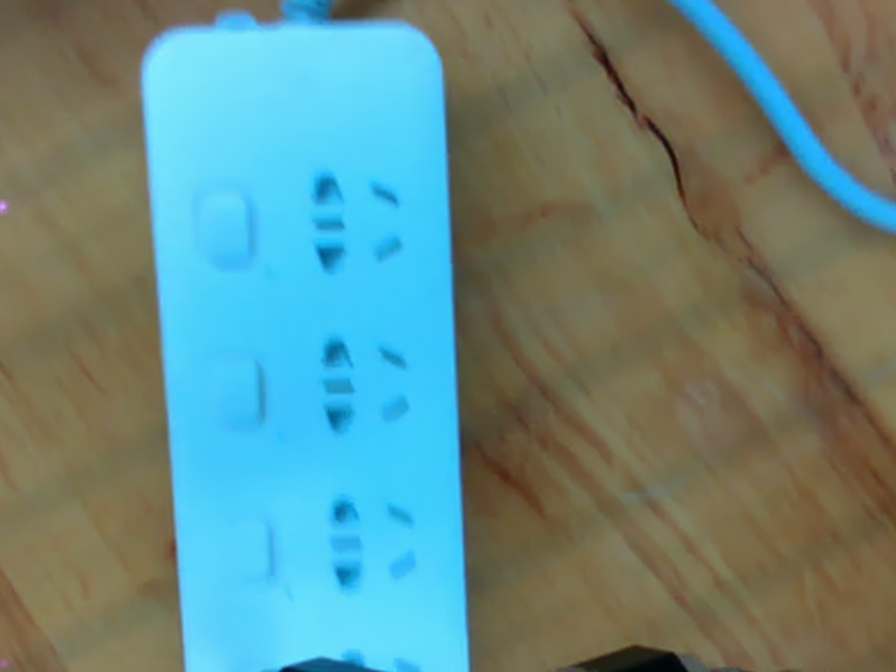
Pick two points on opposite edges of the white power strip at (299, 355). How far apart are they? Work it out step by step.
Physical size ≈ 7.2 cm
Opposite edges: (166, 361), (452, 349)
Apparent size = √((452 − 166)² + (361 − 349)²) = 286 px
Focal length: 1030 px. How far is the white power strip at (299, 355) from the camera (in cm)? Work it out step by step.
Depth = focal length × physical size / apparent size = 1030 × 7.2 / 286 = 25.9 cm
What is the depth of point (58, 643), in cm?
29.8
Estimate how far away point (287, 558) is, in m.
0.269
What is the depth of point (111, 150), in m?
0.284
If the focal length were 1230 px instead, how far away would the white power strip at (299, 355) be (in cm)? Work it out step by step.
Depth = focal length × physical size / apparent size = 1230 × 7.2 / 286 = 31.0 cm
